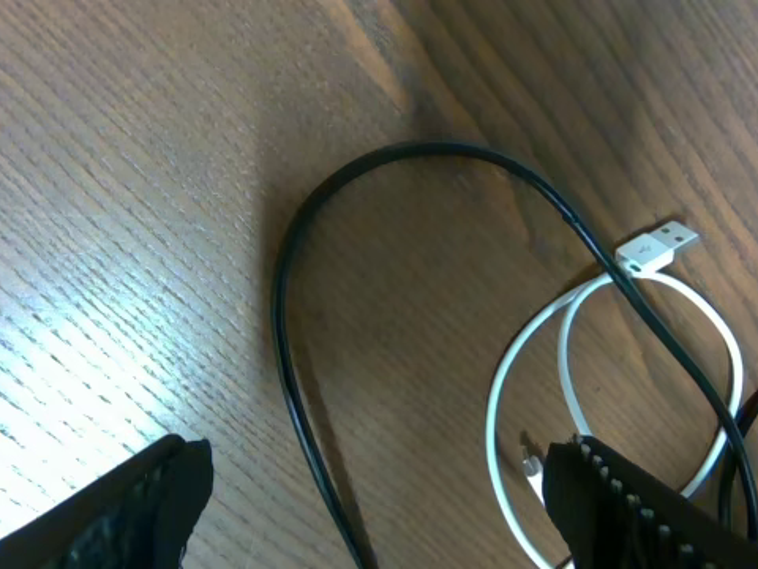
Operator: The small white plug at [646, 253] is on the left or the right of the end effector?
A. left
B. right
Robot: B.
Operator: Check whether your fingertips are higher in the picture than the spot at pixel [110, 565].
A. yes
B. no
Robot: A.
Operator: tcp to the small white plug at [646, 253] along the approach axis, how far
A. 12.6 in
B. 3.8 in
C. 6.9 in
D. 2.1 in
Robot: B.
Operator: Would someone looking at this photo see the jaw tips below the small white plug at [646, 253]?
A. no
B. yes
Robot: B.
